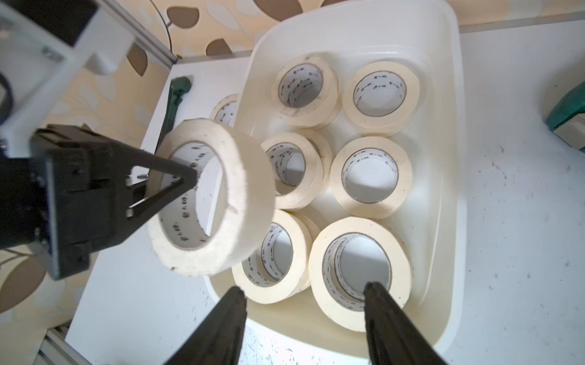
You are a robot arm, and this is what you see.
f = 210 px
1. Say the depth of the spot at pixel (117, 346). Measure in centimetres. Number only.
44.2
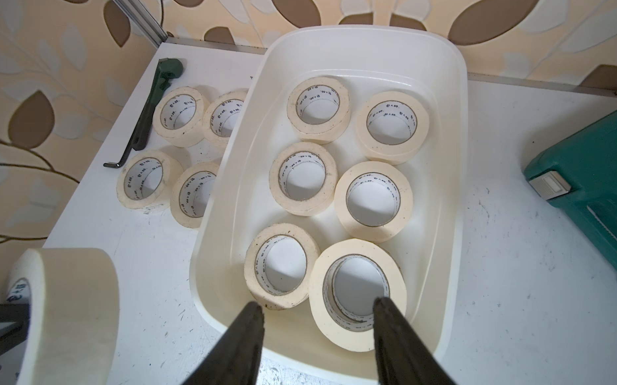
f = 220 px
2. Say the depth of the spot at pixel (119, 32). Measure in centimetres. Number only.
54.9
